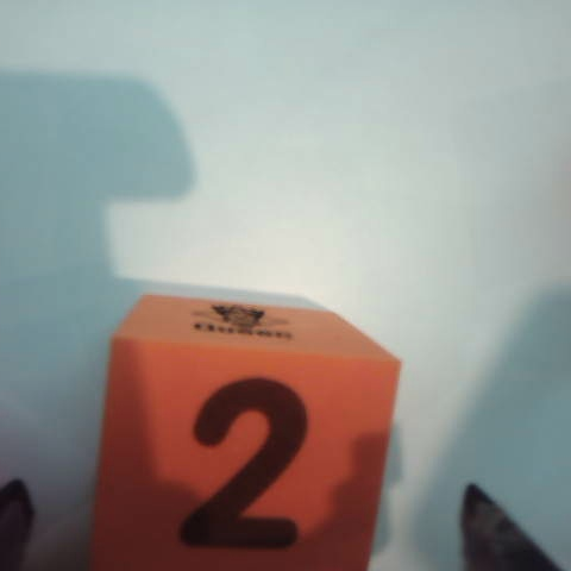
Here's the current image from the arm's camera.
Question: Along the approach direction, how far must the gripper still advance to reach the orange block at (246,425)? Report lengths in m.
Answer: 0.006 m

